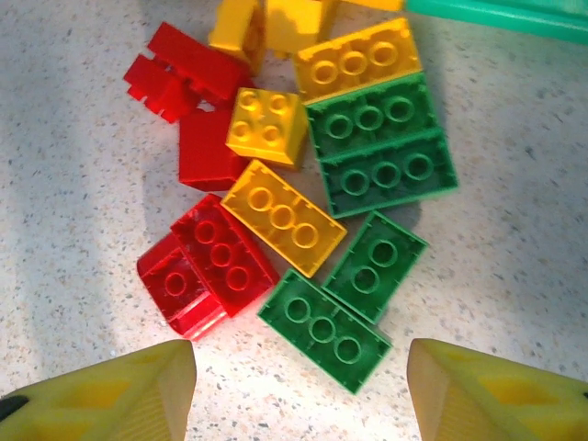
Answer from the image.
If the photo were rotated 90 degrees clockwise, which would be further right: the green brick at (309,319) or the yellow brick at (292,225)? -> the yellow brick
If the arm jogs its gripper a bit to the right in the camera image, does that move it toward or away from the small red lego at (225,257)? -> away from
